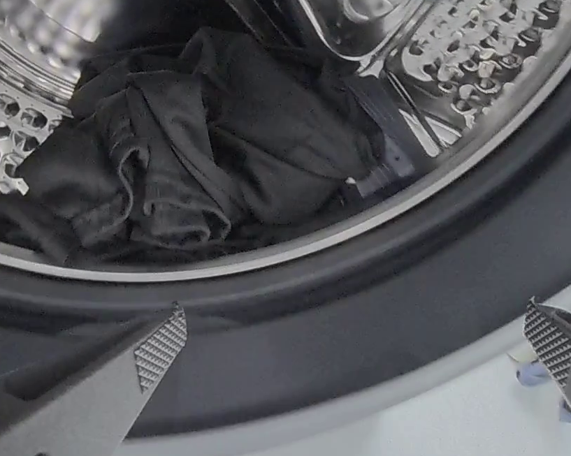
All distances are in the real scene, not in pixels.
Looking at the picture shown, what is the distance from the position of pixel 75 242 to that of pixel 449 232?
0.570ft

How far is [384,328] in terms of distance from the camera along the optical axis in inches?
6.25

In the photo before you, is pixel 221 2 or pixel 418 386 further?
pixel 221 2

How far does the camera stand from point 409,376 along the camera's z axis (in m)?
0.144

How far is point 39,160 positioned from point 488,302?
22.2cm

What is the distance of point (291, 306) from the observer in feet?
0.581

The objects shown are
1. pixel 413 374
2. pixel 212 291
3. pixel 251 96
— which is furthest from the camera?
pixel 251 96

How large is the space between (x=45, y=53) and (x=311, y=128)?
26.1 centimetres

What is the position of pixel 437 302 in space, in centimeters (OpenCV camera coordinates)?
(6.4, 3.5, 15.2)

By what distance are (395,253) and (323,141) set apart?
8.9 centimetres

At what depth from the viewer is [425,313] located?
153mm

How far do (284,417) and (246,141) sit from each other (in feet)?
0.497

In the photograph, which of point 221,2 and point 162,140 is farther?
point 221,2

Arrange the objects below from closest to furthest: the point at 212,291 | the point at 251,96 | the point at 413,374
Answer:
the point at 413,374, the point at 212,291, the point at 251,96

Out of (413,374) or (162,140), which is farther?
(162,140)

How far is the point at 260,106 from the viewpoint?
0.217m

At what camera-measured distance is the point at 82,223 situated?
0.167 m

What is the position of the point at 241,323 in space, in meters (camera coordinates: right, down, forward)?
(-0.021, 0.045, 0.174)

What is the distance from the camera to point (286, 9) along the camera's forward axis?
0.269 metres

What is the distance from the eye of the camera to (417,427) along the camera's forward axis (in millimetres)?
485

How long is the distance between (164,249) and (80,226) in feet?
0.136

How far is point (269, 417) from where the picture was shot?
0.148 m

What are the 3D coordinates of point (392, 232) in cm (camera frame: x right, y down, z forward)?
(5.2, 0.3, 17.6)
